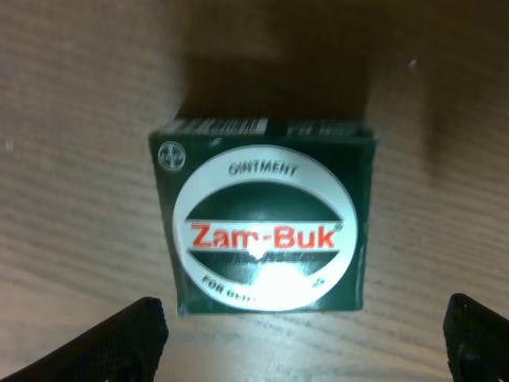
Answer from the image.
What tool-frame translation puts the tip on the dark green Zam-Buk ointment box located at column 262, row 216? I need it in m. A rough figure will do. Answer in JSON. Positive means right and up and forward.
Answer: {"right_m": -0.01, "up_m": 0.02, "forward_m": 0.01}
